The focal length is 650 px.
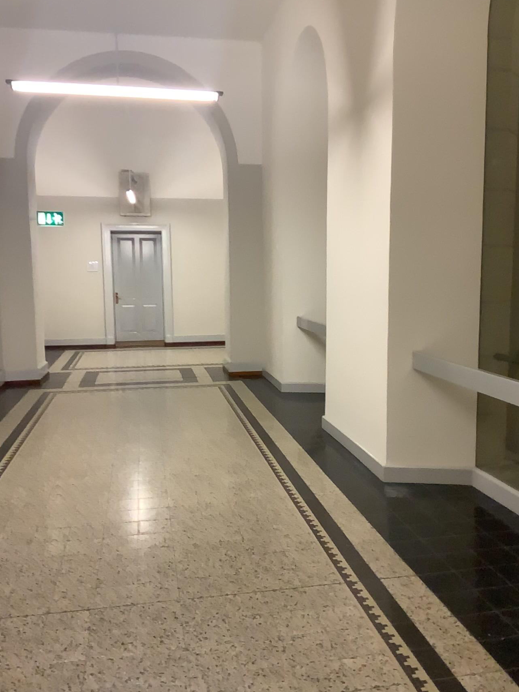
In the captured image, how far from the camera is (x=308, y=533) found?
3.82 metres

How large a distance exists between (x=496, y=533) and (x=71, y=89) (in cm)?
425

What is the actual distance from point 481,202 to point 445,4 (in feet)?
4.36

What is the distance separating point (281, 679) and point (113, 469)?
2.77 m

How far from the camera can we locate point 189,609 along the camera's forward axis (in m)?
2.96

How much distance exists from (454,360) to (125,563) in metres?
2.55

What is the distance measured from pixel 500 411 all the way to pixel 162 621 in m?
3.04

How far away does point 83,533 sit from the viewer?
3.81m

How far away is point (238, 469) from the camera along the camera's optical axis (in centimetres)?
495

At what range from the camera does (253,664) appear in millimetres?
2559

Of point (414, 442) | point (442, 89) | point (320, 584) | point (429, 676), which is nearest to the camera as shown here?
point (429, 676)

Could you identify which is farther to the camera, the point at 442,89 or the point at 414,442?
the point at 414,442

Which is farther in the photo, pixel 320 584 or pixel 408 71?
pixel 408 71

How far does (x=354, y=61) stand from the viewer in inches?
195

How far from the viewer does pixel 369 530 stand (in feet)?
12.6

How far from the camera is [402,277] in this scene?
15.0 feet

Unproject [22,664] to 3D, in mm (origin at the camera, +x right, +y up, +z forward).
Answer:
(-939, -1261, 2584)

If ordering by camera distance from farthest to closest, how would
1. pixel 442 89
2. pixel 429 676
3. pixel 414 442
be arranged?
pixel 414 442 → pixel 442 89 → pixel 429 676

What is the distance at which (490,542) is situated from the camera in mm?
3630

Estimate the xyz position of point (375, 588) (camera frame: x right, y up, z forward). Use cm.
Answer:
(56, -117, 314)

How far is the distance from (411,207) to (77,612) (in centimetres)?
325

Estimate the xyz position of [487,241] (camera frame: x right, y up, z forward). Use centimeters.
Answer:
(163, 75, 459)
